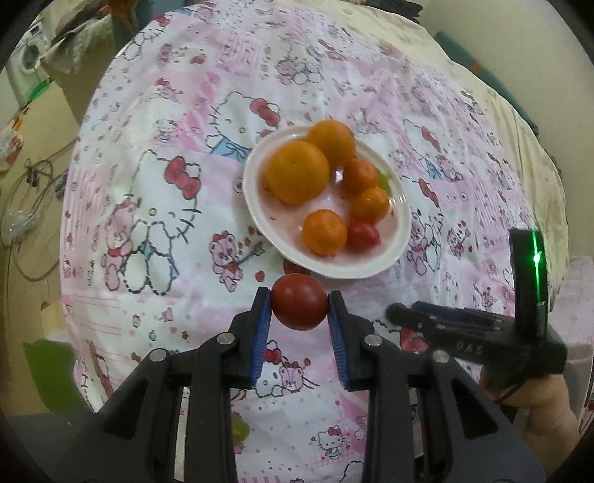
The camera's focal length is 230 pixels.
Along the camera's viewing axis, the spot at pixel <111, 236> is 157 mm out.
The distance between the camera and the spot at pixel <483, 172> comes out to 376 mm.
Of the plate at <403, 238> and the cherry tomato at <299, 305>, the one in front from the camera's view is the cherry tomato.
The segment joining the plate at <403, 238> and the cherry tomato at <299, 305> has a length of 180 mm.
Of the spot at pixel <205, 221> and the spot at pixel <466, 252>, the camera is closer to the spot at pixel <205, 221>.
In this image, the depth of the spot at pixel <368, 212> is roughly 235 mm.
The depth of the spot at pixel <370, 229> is 228 mm.
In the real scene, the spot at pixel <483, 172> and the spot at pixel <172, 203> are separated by 579 mm, point to point.
